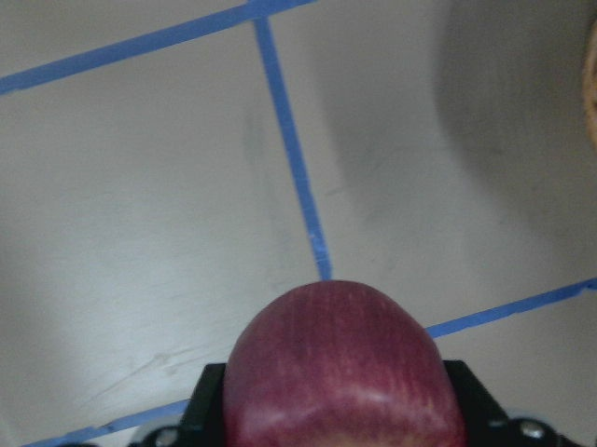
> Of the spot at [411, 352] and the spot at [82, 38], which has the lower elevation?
The spot at [82, 38] is lower.
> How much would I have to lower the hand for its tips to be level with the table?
The drop is 5.6 inches.
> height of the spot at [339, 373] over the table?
Its height is 7.1 inches.
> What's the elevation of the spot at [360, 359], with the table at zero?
It's 7.0 inches up.
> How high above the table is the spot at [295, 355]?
Its height is 6.8 inches.
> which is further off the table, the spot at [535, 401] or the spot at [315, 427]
The spot at [315, 427] is higher.
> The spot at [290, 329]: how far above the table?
Its height is 6.4 inches.
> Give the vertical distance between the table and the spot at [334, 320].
Its height is 6.4 inches.
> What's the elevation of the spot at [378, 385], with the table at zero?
It's 7.2 inches up.
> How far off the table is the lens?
The camera is at 11.1 inches.
